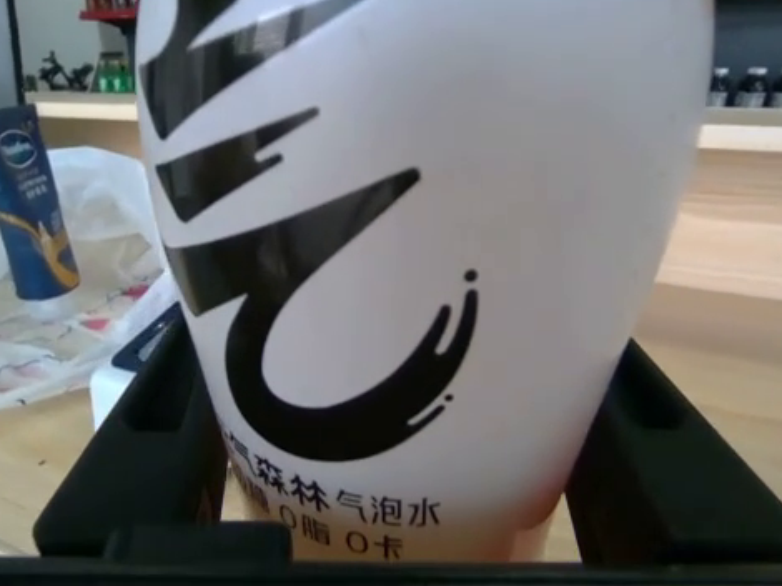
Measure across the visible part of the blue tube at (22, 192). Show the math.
Real size: about 17.2 cm
Opposite edges: (0, 109), (51, 298)
Apparent size = sqrt((51 - 0)^2 + (298 - 109)^2) = 196 px
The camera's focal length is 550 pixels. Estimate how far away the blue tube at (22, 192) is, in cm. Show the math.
Depth = focal length * real size / apparent size = 550 * 17.2 / 196 = 48.3 cm
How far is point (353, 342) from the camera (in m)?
0.063
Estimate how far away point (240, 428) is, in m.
0.078
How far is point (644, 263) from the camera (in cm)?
6.5
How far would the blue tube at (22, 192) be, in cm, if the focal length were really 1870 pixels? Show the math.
Depth = focal length * real size / apparent size = 1870 * 17.2 / 196 = 164.1 cm
